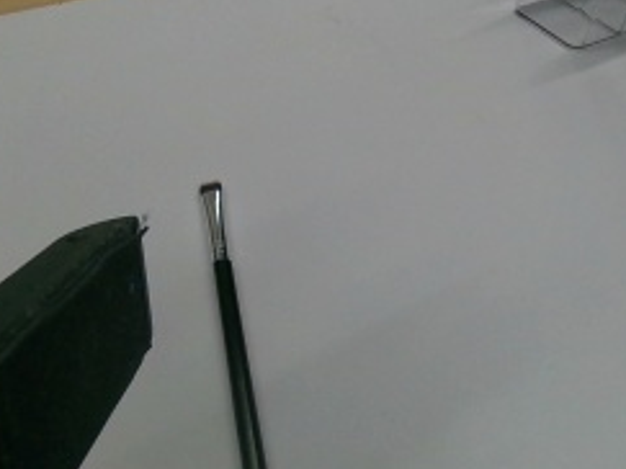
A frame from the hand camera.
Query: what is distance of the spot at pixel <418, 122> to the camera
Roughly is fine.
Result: 12 in
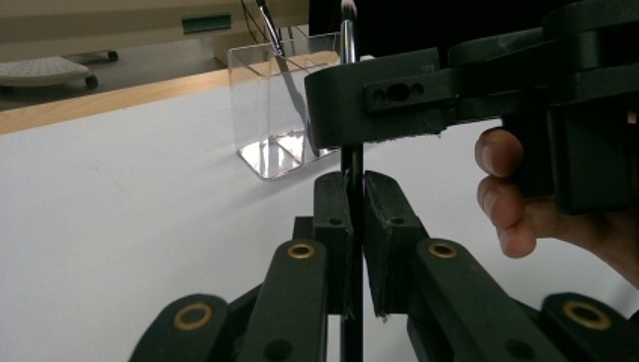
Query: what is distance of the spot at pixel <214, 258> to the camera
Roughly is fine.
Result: 9 in
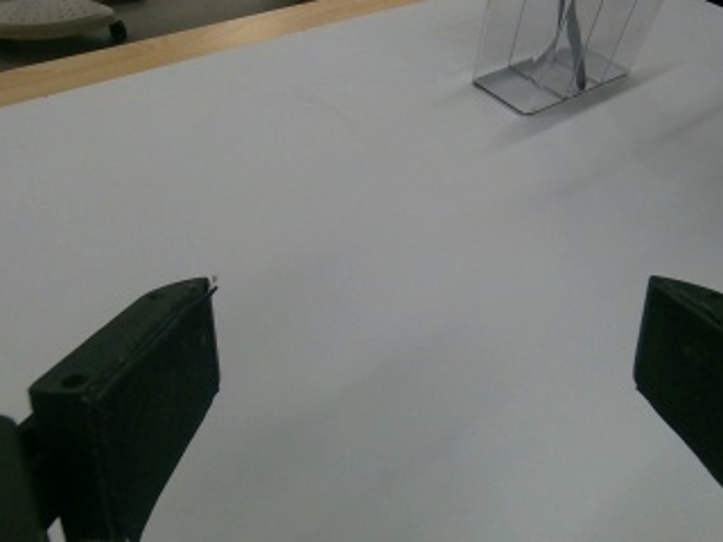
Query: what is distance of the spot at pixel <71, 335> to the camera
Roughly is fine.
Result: 9 in
